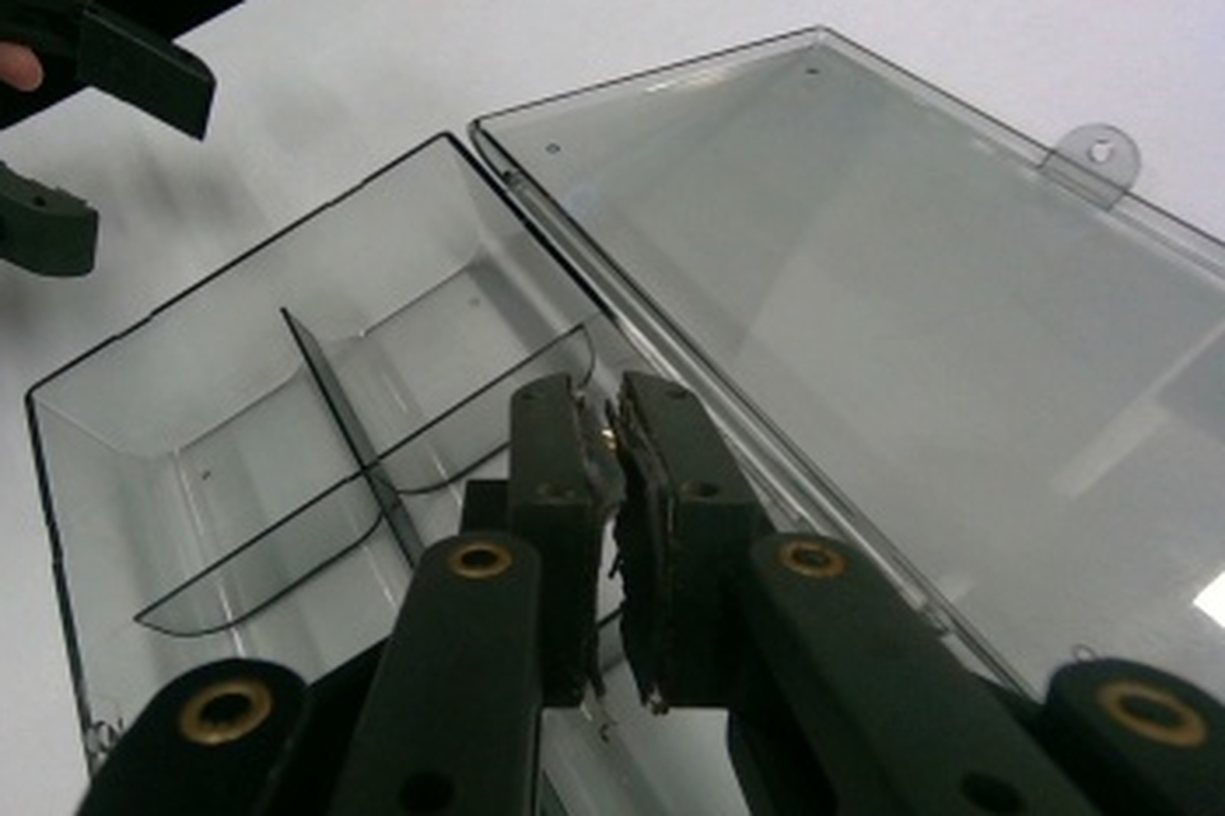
The small latch measures 2 cm across.
